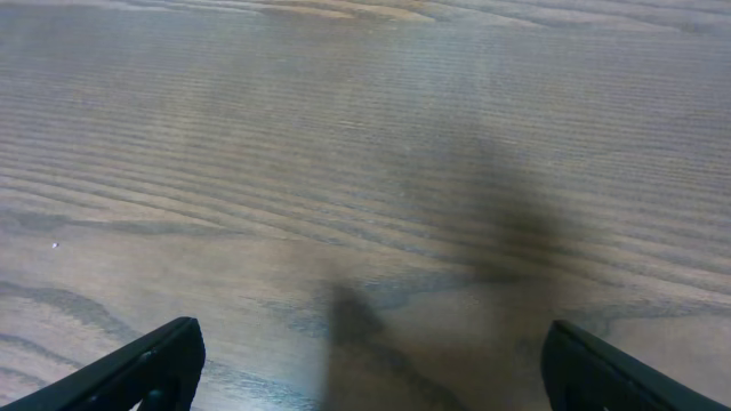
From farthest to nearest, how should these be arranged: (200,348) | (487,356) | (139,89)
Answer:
(139,89) > (487,356) > (200,348)

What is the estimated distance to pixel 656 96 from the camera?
0.218 metres

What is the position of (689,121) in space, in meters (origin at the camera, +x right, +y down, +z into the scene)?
(0.182, -0.048, 0.208)

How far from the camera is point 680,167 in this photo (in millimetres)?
196

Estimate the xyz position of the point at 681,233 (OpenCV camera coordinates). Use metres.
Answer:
(0.154, 0.013, 0.180)

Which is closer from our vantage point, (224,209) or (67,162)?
(224,209)

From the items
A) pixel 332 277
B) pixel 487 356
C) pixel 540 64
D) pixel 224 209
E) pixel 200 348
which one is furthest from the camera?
pixel 540 64

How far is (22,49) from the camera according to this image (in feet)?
0.989

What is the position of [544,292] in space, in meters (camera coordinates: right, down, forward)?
(0.083, 0.041, 0.174)

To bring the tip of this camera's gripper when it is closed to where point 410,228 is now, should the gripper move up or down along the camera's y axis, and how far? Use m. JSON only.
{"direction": "up", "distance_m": 0.022}

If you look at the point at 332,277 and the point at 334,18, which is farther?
the point at 334,18

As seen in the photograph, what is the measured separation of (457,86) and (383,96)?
48 mm

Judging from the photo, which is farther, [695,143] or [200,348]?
[695,143]

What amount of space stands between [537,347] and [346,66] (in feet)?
0.670

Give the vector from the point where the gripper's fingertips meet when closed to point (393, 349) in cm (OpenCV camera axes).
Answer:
(1.2, 3.2, 7.5)

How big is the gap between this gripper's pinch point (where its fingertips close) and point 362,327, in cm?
8.4

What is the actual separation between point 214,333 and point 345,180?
4.12 inches

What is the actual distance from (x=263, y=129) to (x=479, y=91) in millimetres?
139

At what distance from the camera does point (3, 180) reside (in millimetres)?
240

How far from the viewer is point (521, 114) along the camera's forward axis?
22.2 cm

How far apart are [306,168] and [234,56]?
0.390ft

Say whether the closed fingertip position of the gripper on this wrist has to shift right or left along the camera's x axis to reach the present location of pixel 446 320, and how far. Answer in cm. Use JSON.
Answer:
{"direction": "right", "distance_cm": 3.7}

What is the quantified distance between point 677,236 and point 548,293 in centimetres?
7.2

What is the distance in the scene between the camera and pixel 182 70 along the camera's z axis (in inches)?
10.65

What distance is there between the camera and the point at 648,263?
17.5 centimetres

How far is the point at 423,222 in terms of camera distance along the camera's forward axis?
7.76 inches

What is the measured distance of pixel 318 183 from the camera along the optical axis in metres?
0.215
